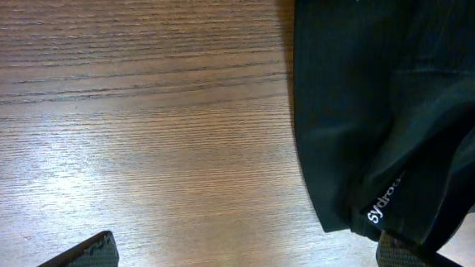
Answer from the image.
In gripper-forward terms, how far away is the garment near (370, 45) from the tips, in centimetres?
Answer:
Still 8.2 cm.
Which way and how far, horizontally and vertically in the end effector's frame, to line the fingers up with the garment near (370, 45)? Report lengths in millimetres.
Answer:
Move 66 mm right and 59 mm up.
